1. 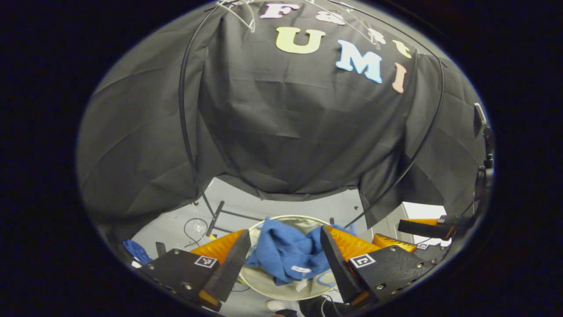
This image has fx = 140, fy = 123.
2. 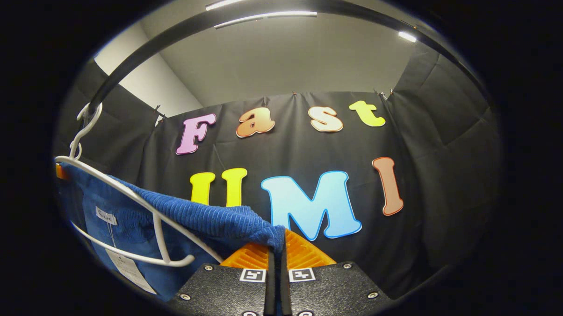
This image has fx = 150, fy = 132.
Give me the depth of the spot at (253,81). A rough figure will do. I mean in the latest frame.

77 inches

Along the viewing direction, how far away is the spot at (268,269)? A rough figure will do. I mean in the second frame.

3 inches

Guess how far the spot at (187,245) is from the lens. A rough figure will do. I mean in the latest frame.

5 inches

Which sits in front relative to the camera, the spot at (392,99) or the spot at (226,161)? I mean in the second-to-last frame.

the spot at (392,99)

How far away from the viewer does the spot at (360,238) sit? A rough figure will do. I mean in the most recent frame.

17 inches

